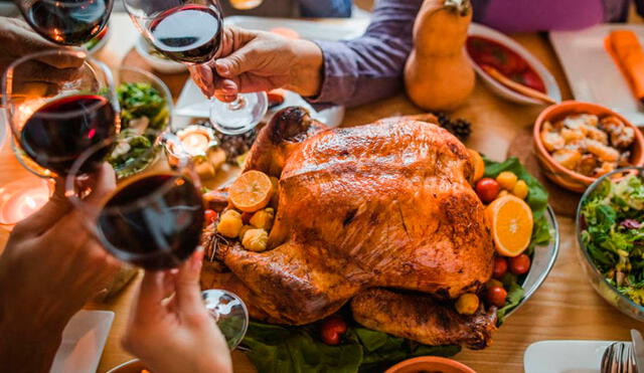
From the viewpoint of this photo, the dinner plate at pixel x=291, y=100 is 103.3 cm away.
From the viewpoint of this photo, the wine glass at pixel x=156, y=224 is 61.8 cm away.
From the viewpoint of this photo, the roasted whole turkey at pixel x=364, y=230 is 78.4 cm away.
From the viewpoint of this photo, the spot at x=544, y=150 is 94.7 cm away.
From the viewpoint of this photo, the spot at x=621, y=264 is 85.4 cm away.
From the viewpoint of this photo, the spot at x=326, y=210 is 79.1 cm away.
